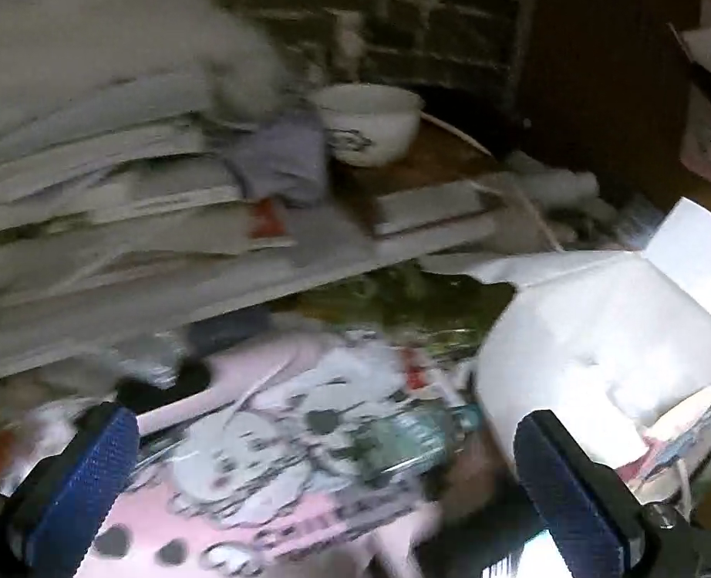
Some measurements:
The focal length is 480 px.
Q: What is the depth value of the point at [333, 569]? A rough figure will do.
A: 27 cm
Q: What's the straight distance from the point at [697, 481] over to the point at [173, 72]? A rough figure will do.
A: 67 cm
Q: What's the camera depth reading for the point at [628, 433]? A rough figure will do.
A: 23 cm
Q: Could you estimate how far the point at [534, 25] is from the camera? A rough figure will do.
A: 73 cm
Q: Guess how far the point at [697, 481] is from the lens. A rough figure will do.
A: 36 cm
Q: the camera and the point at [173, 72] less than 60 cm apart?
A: yep
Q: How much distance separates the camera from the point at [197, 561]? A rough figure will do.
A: 26 cm
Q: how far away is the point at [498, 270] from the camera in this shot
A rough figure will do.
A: 36 cm
